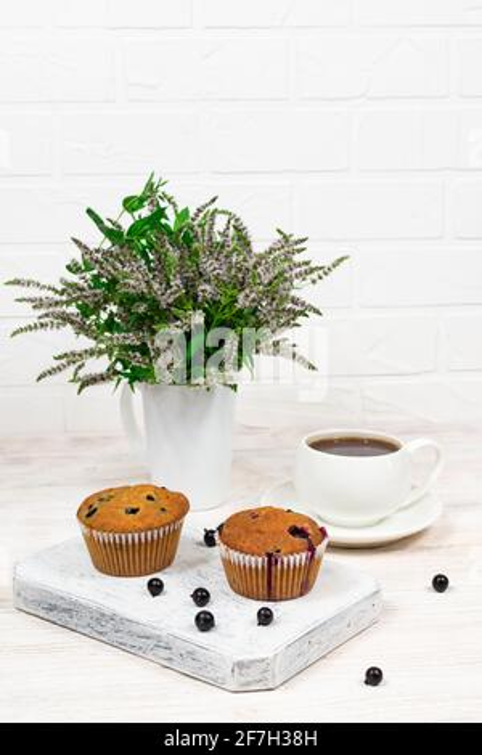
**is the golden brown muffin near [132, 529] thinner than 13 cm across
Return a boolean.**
true

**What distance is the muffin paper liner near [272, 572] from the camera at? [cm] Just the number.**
112

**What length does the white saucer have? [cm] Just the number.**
13

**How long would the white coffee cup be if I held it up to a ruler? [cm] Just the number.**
11

